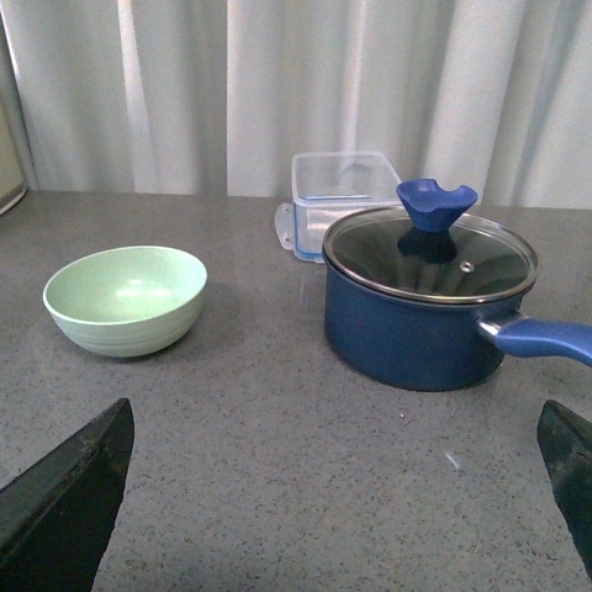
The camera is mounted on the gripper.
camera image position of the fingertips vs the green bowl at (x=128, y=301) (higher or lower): lower
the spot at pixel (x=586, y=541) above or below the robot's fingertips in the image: below
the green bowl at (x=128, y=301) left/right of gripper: left
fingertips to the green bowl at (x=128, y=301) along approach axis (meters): 0.334
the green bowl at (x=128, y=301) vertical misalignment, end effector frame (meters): 0.167 down
